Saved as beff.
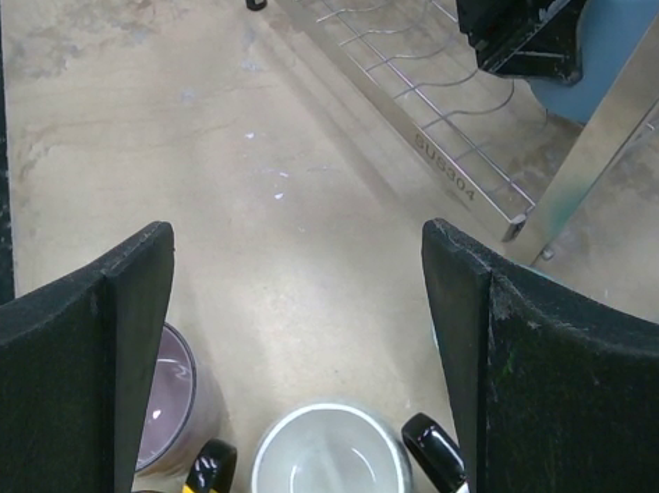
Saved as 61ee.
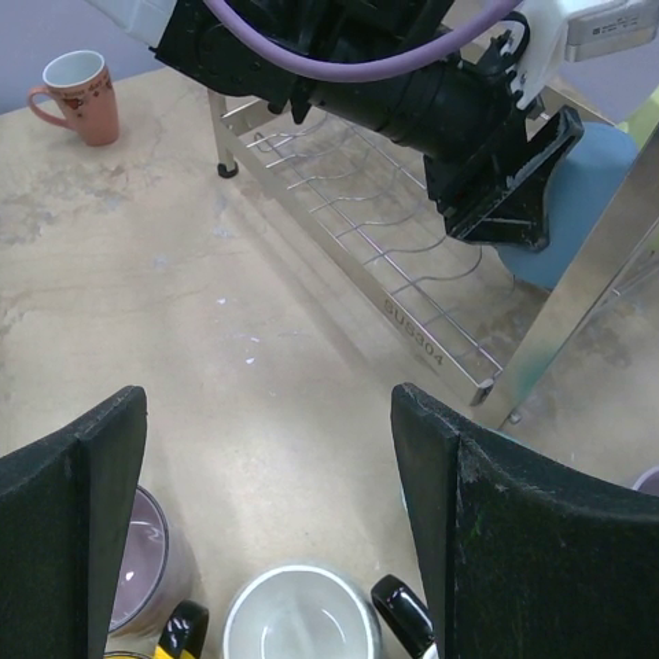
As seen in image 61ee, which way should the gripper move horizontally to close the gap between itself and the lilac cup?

Left

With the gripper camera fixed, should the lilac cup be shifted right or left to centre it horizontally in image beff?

Right

